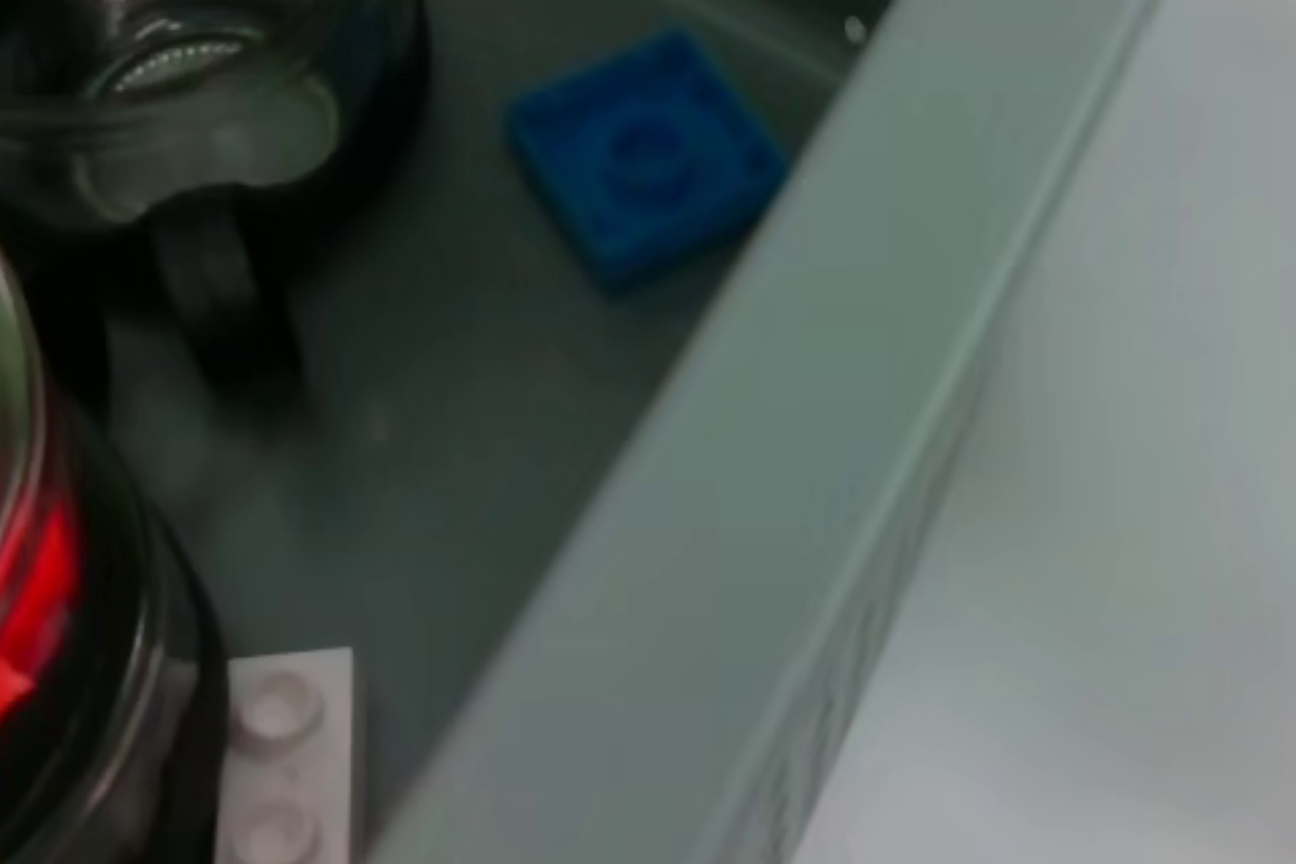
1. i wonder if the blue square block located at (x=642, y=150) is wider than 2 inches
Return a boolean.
False
